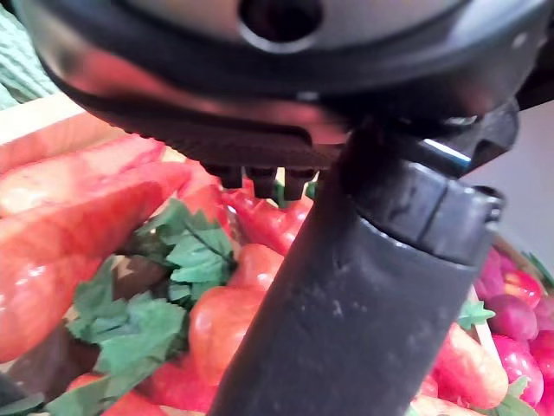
point (x=66, y=295) distance from lens (inches)	4
distance camera to point (x=325, y=380) (inches)	2
true distance point (x=201, y=211) to point (x=93, y=193) (inches)	2
camera-nearest of point (x=479, y=37) and point (x=516, y=126)	point (x=479, y=37)
point (x=363, y=365) depth (from camera) (inches)	2
depth of point (x=93, y=193) (inches)	5
3D distance between point (x=516, y=126) and point (x=363, y=365) (inches)	3
sensor-to-point (x=201, y=211) distance (inches)	6
